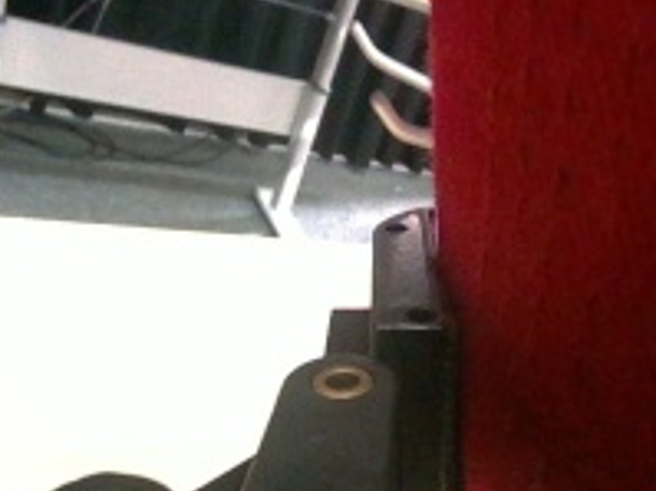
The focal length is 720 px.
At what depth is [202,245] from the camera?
1.706ft

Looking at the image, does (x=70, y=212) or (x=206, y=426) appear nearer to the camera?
(x=206, y=426)

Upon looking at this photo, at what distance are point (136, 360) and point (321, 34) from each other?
1.757 m

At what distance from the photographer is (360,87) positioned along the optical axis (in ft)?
7.382

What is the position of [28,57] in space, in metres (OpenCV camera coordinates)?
(-0.617, -0.390, 1.543)

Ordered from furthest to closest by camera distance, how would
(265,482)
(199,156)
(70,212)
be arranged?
(199,156)
(70,212)
(265,482)

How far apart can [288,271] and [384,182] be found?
6.417 ft

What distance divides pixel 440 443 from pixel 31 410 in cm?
29.6

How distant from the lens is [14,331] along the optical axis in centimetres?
38.1

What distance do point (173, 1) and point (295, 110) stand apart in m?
0.410

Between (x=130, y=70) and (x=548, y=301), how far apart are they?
5.532ft

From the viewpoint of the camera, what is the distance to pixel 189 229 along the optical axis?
176.5 cm

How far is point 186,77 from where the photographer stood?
1688 millimetres

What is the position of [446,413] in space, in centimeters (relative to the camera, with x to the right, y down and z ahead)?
(1.5, 2.1, 8.6)

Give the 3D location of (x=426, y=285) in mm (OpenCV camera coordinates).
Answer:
(13, 5, 93)

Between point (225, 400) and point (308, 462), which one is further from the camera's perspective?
point (225, 400)

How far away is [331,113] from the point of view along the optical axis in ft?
7.475

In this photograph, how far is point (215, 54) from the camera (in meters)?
1.964

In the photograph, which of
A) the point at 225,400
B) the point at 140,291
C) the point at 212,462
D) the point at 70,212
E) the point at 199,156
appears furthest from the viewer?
the point at 199,156

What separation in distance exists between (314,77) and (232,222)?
424 mm

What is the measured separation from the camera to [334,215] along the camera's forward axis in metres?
2.080

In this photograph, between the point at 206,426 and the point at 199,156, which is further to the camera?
the point at 199,156

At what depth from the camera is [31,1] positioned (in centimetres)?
174.9
